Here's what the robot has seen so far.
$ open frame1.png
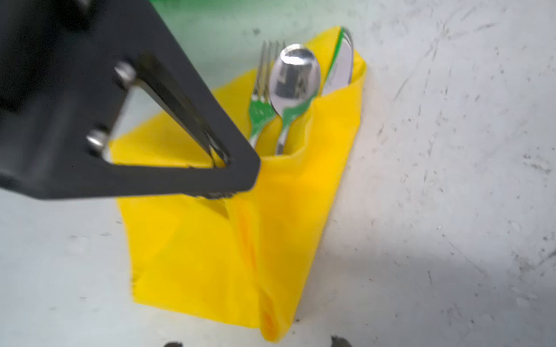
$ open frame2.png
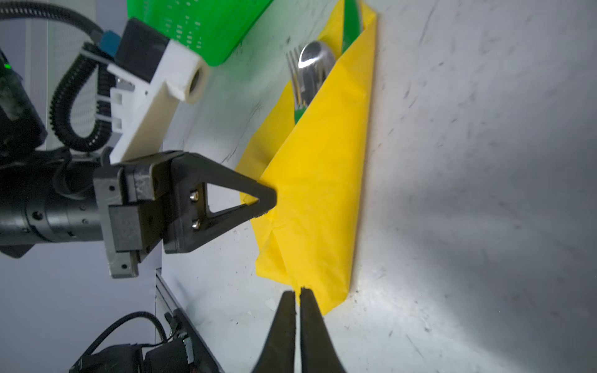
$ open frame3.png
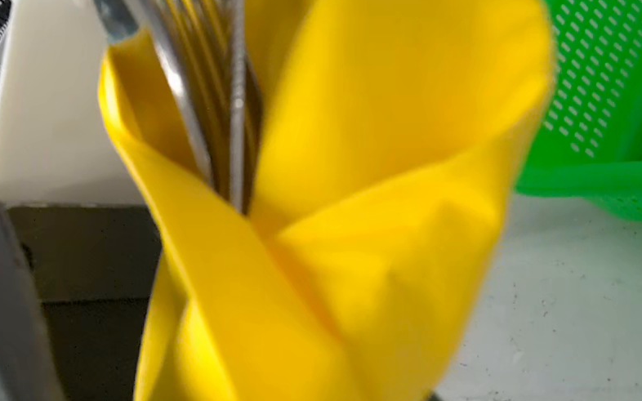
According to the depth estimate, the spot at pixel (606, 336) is 360 millimeters from the camera.
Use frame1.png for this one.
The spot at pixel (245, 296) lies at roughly 166 millimeters from the camera.
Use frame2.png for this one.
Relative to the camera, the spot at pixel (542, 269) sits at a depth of 83 millimeters.
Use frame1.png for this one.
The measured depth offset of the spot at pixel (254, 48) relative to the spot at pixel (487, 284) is 80 millimeters.
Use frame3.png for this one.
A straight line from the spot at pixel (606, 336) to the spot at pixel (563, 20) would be 188 millimeters long.
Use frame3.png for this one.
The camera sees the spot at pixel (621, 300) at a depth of 366 millimeters.
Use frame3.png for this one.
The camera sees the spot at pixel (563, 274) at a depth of 402 millimeters.
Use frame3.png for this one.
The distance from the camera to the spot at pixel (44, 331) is 70 millimeters.
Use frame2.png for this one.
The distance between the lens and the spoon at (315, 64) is 144 millimeters.
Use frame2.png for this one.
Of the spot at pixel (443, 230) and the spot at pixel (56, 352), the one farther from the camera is the spot at pixel (56, 352).
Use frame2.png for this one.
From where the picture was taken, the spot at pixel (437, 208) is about 109 millimeters away.
